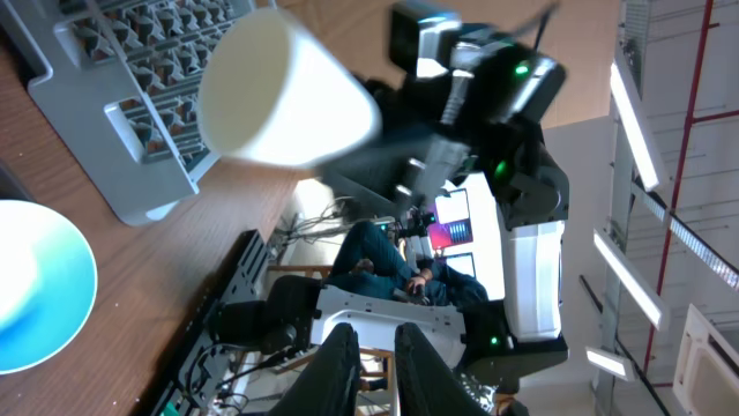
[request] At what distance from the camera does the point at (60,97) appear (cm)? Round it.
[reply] 34 centimetres
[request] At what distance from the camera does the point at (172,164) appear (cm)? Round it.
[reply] 38 centimetres
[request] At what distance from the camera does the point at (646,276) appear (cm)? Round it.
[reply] 394 centimetres
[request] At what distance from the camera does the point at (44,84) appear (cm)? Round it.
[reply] 33 centimetres
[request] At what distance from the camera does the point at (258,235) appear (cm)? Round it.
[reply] 68 centimetres
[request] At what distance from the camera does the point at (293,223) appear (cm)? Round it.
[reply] 280 centimetres
